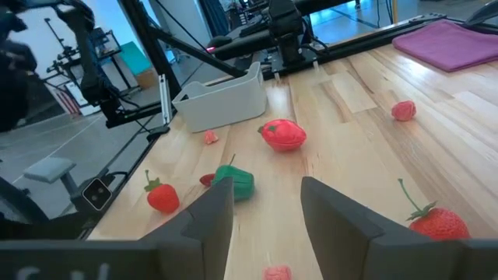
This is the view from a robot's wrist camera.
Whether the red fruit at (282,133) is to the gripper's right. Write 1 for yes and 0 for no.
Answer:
1
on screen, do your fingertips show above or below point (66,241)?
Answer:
Above.
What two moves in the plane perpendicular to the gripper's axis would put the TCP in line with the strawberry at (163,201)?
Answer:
Left by 12.9cm and down by 14.6cm.
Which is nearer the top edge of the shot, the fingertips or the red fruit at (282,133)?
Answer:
The red fruit at (282,133).
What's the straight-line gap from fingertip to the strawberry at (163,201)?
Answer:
About 28.3cm.
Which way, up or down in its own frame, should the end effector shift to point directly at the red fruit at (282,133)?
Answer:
Down.
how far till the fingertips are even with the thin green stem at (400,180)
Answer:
About 14.8cm.
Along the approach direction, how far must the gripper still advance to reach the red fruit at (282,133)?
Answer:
About 25.5cm.
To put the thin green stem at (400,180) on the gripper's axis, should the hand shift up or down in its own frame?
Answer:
Down.
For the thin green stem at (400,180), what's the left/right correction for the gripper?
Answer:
Right by 15.8cm.
